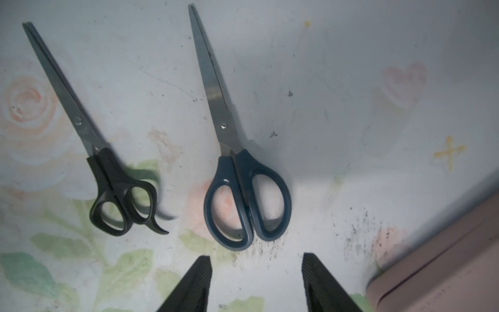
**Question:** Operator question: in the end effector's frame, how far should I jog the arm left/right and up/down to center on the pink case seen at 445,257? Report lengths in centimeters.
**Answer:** right by 15.8 cm and down by 4.1 cm

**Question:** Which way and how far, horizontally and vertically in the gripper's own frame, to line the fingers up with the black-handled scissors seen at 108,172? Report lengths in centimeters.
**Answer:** left by 10.9 cm and up by 2.1 cm

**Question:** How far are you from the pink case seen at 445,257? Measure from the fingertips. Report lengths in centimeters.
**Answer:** 16.6 cm

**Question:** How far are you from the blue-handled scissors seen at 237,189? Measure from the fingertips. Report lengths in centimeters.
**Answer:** 5.1 cm

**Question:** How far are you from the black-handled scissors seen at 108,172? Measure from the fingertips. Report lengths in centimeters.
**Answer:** 12.3 cm

